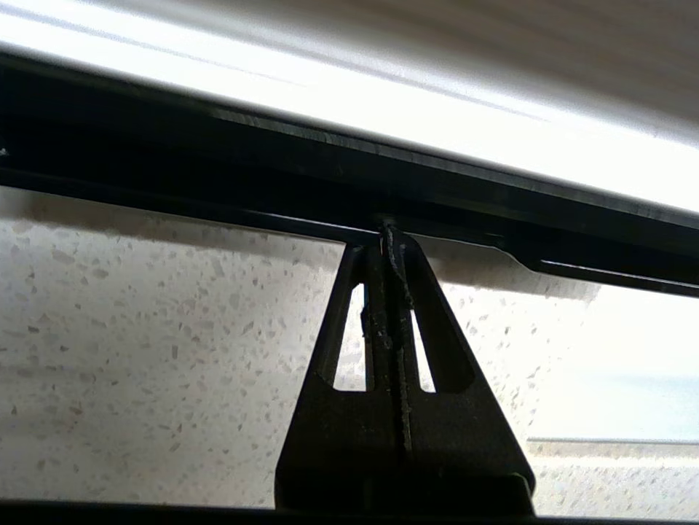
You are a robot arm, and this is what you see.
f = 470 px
Quick sanity check: point x=659, y=320 more than 10 cm out from the camera? Answer: Yep
am i right that point x=188, y=380 is further from camera than point x=678, y=390 Answer: Nope
Tell me whether point x=695, y=468 is closer to the camera than point x=63, y=314. Answer: Nope
Given 9 cm, is the counter seen at x=58, y=329 nearer the camera than that? Answer: Nope
What is the direct line distance between the counter seen at x=58, y=329 and point x=423, y=130, in cm? Answer: Around 14.5 cm
How far does point x=678, y=390 sit from point x=659, y=320, in cm? Answer: Around 5.5 cm
